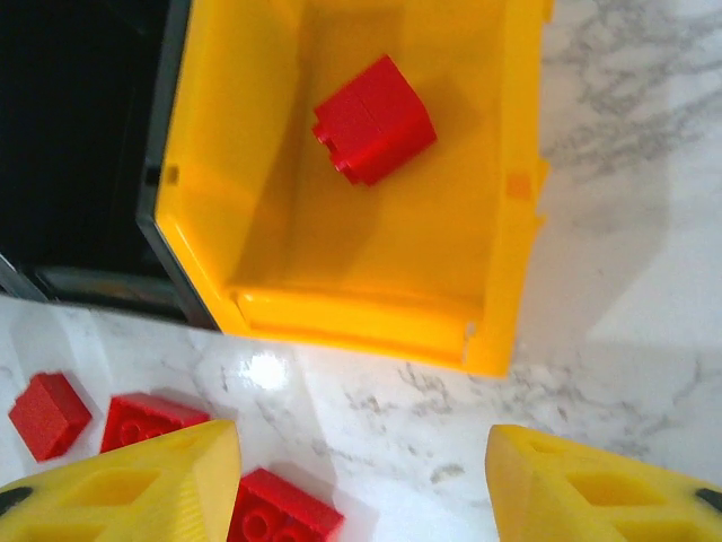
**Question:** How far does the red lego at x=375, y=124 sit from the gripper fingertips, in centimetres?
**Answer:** 13.0

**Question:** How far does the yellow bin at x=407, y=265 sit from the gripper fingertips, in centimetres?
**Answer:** 11.6

